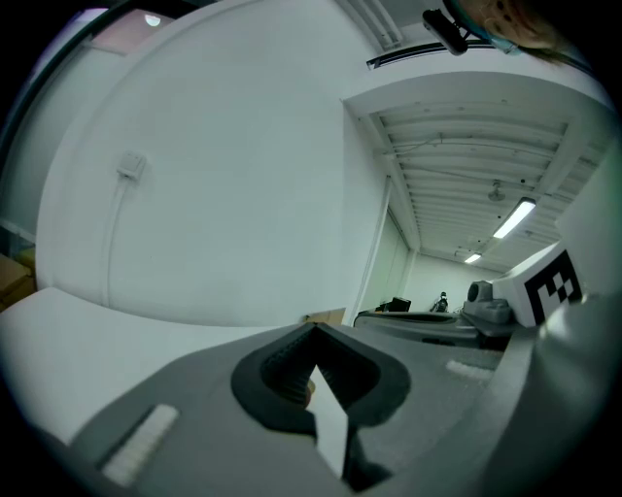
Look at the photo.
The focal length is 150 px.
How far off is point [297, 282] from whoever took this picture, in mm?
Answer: 856 millimetres.
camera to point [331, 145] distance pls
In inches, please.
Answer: 32.5 inches.
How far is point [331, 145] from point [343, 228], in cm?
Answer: 58.7 centimetres.
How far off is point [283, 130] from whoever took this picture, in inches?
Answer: 23.1 inches.
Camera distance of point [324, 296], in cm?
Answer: 107.2 centimetres.
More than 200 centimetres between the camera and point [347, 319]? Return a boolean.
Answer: False
